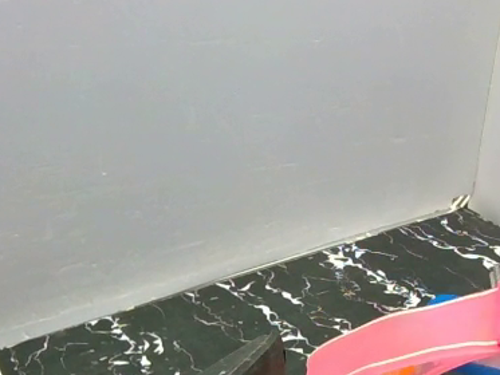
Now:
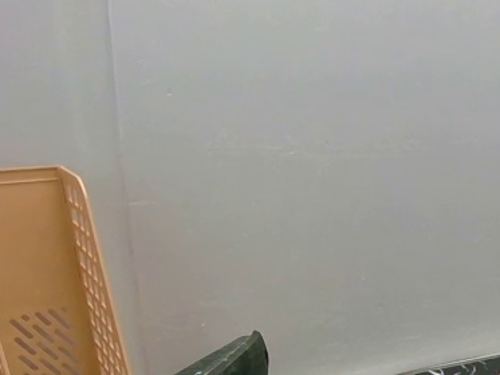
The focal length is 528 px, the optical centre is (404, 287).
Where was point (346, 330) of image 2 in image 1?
[92, 244]
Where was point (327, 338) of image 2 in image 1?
[65, 258]
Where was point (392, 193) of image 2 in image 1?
[123, 51]
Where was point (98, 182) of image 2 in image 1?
out of view
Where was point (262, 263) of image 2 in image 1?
out of view
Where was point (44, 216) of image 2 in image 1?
out of view
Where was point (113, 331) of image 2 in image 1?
out of view
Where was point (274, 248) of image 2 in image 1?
out of view
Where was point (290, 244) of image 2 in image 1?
out of view
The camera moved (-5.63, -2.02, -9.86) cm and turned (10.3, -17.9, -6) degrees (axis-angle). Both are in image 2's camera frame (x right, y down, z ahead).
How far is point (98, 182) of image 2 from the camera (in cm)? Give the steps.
In image 1: out of view, so can't triangulate
Depth ≈ 50.9 cm
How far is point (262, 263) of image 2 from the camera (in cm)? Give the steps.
In image 1: out of view, so can't triangulate
Depth ≈ 59.9 cm
